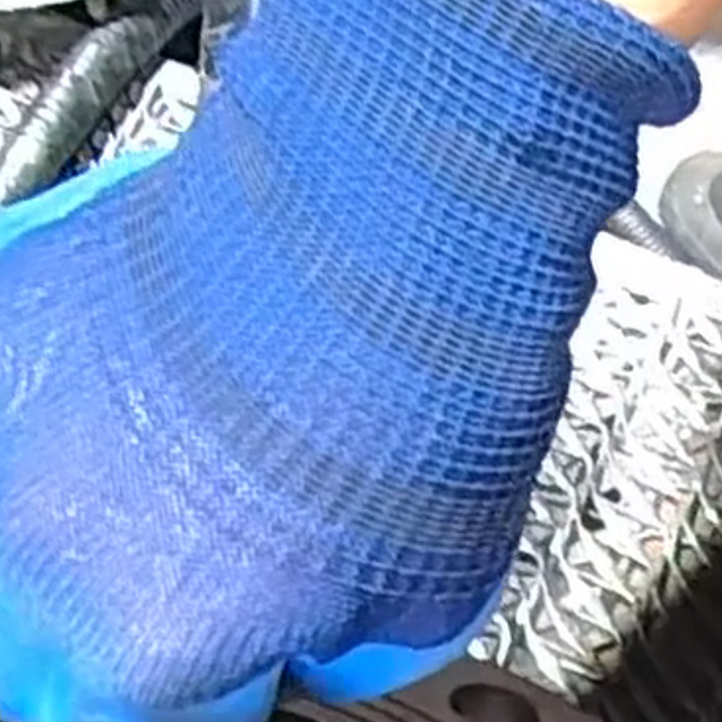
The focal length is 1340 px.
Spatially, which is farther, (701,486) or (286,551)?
(701,486)

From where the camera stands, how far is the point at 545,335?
0.597ft

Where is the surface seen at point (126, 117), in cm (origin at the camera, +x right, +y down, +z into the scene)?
(-8.4, -8.8, 47.4)

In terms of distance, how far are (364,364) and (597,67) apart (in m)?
0.049

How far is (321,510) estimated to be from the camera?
0.576ft

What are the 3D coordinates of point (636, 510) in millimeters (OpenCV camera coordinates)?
(83, 45, 409)

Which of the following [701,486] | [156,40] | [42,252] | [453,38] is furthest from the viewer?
[156,40]

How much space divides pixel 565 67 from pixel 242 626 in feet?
0.272

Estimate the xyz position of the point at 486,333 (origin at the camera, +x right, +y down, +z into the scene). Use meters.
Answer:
(0.017, -0.004, 0.177)

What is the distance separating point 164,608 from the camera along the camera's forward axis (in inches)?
6.87

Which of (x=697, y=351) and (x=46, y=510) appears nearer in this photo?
(x=46, y=510)

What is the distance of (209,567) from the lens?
6.88 inches

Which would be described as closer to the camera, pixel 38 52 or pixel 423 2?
pixel 423 2

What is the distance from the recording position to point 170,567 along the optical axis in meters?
0.175

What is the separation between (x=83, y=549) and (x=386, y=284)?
0.054m

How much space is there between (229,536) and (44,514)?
27 mm

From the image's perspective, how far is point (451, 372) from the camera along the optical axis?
177 millimetres

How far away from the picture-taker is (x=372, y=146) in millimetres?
175

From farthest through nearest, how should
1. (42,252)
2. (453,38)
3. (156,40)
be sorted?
(156,40) > (42,252) > (453,38)

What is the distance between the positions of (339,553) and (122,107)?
329 mm

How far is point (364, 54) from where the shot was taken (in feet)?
0.573

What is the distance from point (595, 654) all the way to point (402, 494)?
0.748 feet

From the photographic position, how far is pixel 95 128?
467 mm
